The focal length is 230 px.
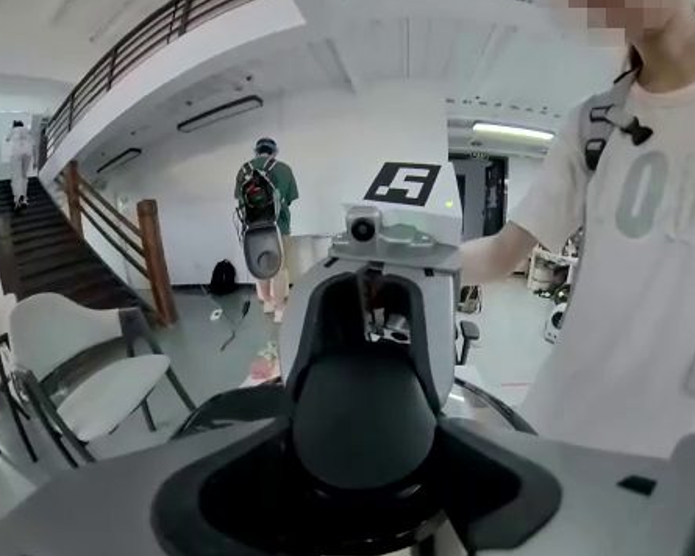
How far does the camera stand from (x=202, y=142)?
2.920 metres

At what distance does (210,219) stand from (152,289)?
1481 millimetres

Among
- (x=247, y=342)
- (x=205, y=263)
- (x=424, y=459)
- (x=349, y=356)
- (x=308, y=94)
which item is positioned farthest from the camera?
(x=205, y=263)

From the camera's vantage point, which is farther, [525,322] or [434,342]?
[525,322]

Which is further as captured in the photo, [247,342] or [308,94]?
[308,94]

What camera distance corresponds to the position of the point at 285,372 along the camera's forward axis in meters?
0.114

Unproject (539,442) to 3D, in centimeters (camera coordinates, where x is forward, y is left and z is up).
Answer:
(5.6, -6.8, -5.7)

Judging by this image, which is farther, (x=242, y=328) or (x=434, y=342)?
(x=242, y=328)

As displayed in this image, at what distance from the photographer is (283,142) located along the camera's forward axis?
9.089ft

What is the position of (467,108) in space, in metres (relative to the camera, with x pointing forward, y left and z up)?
(2.837, -1.680, 2.490)

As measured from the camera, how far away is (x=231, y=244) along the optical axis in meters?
3.237

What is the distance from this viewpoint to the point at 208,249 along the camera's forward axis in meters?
3.326

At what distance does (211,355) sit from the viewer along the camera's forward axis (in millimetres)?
1761

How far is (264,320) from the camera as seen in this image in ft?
7.706

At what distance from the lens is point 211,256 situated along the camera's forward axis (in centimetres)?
335.4

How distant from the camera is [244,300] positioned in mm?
2972

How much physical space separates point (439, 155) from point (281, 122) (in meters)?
1.952

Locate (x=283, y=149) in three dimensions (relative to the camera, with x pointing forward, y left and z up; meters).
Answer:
(2.789, 0.803, 1.631)

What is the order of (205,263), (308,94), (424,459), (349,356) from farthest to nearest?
(205,263), (308,94), (349,356), (424,459)

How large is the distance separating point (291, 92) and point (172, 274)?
10.907 feet

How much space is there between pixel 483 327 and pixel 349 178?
2293 mm

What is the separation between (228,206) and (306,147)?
1.343 metres

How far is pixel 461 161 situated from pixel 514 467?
5.278 metres
